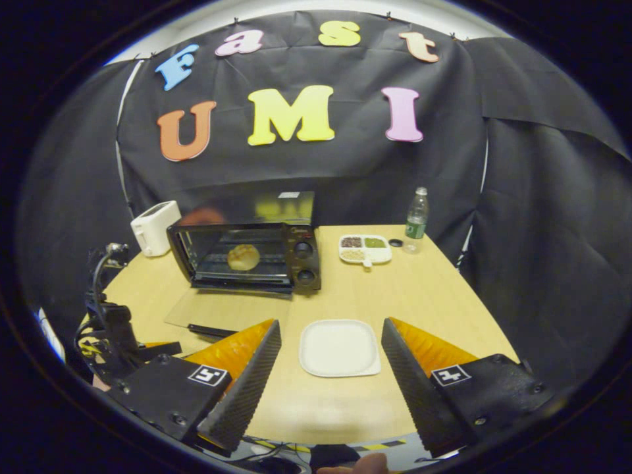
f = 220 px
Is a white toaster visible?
yep
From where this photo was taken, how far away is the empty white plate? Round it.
13 in
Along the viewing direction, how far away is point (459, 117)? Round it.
25 in
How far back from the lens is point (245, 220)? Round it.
16 in
